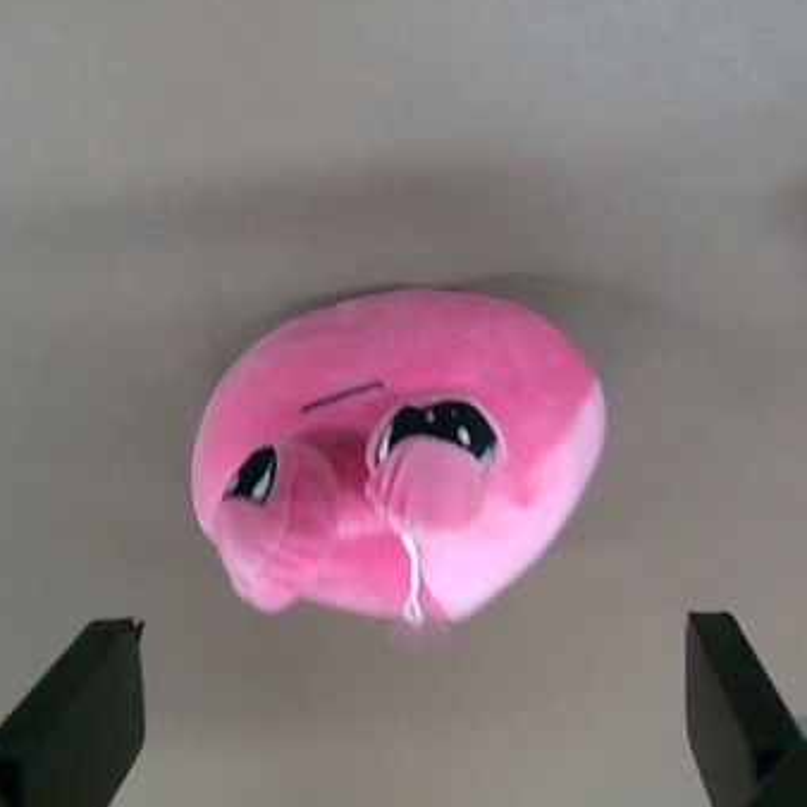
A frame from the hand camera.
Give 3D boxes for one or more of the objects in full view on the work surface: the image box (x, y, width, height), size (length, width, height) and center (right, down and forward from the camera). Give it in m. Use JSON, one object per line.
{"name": "pink plush toy", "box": [191, 289, 413, 337], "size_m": [0.149, 0.139, 0.191], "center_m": [0.000, 0.014, 0.402]}

